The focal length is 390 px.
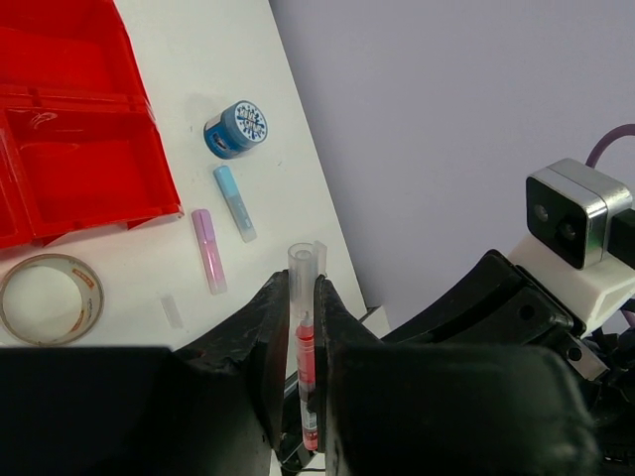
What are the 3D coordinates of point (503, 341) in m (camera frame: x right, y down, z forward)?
(0.087, 0.047, 0.182)

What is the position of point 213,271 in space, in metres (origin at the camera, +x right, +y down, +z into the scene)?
(-0.140, 0.040, 0.529)

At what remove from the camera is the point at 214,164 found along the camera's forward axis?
0.578 m

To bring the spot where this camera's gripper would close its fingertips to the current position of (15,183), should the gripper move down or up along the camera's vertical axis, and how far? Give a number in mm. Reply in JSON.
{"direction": "up", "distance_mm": 63}

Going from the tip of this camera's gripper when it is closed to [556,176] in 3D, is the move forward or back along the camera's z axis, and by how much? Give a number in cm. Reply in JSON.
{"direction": "forward", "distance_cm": 3.5}

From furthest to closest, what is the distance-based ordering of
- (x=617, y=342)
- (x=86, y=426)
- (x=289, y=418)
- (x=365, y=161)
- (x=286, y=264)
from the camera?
1. (x=365, y=161)
2. (x=286, y=264)
3. (x=289, y=418)
4. (x=617, y=342)
5. (x=86, y=426)

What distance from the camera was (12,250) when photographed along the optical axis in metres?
0.363

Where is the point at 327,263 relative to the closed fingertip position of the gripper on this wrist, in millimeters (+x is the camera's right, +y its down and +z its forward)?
(26, 25, 594)

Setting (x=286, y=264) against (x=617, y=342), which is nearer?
(x=617, y=342)

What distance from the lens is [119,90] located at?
46.2 cm

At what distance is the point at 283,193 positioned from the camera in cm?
68.3

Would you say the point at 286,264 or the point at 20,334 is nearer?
the point at 20,334

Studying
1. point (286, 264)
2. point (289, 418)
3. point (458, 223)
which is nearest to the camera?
point (289, 418)

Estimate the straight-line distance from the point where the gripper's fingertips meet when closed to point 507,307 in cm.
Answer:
10.6

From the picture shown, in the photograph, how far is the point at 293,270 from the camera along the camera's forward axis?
0.145m

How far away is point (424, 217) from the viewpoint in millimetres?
746

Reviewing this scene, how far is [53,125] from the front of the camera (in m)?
0.373

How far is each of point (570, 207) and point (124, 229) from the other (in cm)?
43.8

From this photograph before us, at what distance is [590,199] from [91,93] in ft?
1.355

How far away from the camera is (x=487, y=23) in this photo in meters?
0.612

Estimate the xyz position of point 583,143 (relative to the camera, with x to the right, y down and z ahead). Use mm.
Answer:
(401, -148, 580)

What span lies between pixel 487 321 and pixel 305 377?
3.66 inches

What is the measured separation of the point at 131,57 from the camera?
1.505ft

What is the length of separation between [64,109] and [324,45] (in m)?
0.555

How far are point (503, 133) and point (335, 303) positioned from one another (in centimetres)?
63.8

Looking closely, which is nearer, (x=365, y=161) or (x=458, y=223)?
(x=458, y=223)

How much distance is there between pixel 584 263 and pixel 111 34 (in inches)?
20.52
